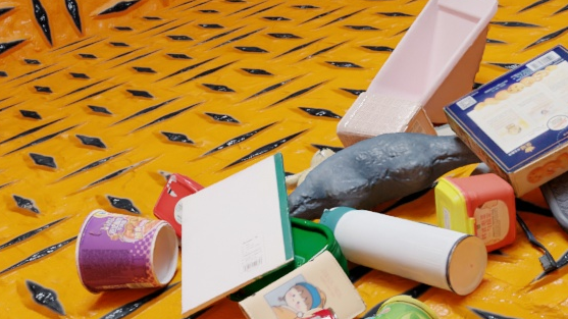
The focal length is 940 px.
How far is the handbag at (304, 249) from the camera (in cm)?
109.4
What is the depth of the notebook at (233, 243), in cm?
113.3
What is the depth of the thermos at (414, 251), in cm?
108.7
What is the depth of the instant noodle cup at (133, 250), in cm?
120.5
